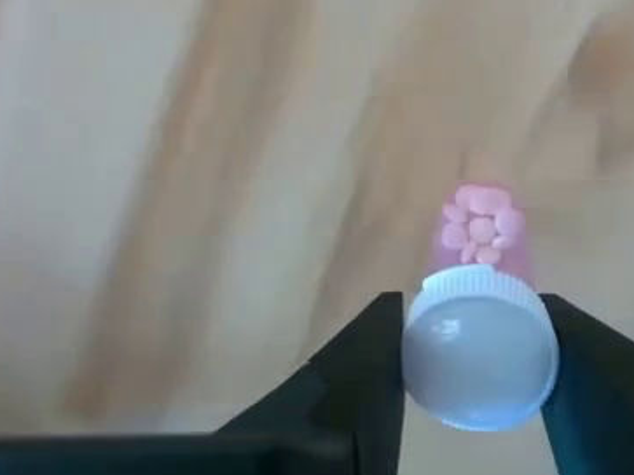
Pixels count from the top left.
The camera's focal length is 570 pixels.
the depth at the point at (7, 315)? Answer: roughly 19.1 centimeters
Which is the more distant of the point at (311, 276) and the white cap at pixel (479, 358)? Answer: the point at (311, 276)
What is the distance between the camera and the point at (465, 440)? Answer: roughly 20.6 centimeters
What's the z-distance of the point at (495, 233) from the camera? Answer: roughly 15.6 centimeters
